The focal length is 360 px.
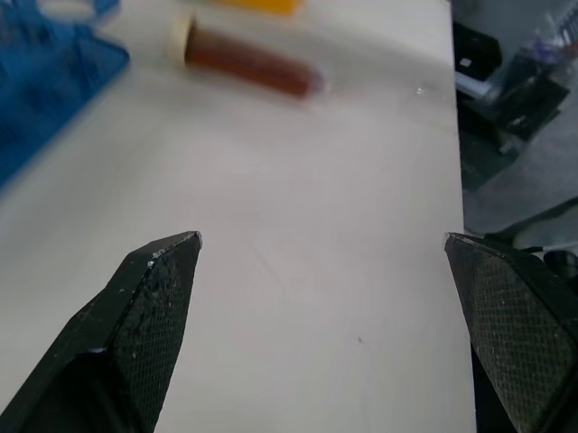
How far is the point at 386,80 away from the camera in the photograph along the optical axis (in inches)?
12.68

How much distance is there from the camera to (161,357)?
72 mm

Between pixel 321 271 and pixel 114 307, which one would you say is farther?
pixel 321 271

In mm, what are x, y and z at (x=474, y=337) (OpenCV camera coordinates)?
(46, 30, 88)

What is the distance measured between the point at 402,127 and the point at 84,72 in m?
0.228

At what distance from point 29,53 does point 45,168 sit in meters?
0.056

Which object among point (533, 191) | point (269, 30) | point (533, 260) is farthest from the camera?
point (533, 191)

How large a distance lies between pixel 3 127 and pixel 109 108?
2.57 inches

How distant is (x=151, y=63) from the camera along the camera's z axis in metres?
0.251

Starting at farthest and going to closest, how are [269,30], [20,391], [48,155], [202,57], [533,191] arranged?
1. [533,191]
2. [269,30]
3. [202,57]
4. [48,155]
5. [20,391]

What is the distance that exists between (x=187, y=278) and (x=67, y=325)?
34mm

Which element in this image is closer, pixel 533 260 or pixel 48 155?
pixel 533 260

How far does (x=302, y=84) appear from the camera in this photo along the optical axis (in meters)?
0.256

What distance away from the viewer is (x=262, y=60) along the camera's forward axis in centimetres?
24.9

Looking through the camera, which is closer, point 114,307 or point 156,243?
point 114,307

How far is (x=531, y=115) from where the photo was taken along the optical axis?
32.18 inches

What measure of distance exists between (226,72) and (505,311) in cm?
23.5

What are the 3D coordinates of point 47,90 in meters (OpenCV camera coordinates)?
(-0.125, -0.066, 0.182)

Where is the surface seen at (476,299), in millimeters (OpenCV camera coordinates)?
(46, 20, 86)

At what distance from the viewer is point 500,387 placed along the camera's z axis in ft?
0.250

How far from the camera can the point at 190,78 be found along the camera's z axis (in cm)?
25.3

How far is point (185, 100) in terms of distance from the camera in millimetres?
241

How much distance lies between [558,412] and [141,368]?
0.073 metres
